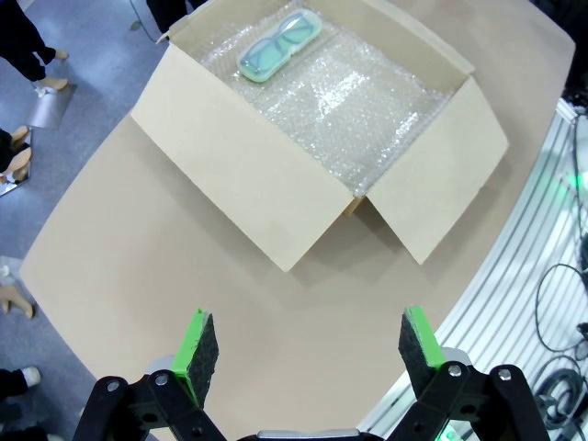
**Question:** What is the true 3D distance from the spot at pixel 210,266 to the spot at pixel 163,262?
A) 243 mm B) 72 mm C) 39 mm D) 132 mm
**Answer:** B)

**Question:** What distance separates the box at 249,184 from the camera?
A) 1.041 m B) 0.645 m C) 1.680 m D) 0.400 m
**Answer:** D)

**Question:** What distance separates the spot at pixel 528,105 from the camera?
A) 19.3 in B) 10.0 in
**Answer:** A)

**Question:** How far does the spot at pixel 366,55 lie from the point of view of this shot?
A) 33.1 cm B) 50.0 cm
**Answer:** B)

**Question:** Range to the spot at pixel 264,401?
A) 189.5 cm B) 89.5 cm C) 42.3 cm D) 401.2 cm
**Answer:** C)

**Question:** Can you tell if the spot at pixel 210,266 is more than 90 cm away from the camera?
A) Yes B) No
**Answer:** B)

